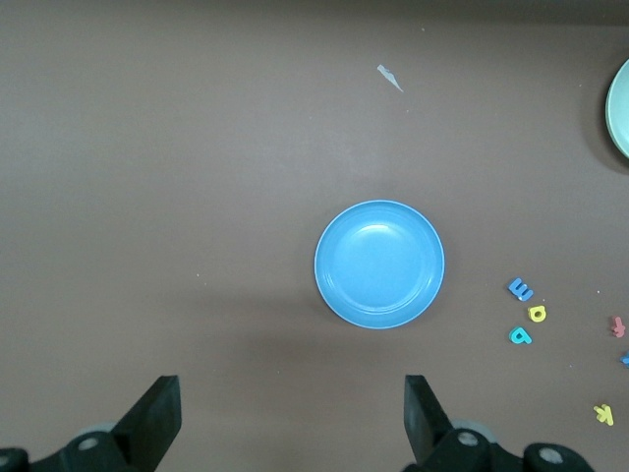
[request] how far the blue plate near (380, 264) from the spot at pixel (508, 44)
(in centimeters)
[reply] 39.2 centimeters
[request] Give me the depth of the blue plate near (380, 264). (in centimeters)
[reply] 59.4 centimeters
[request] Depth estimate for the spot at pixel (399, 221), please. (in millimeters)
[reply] 587 millimeters
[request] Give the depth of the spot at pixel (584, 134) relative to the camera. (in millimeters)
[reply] 591 millimeters
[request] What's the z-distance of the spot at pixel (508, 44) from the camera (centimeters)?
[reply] 58.3 centimeters
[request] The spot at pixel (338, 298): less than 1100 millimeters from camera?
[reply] Yes
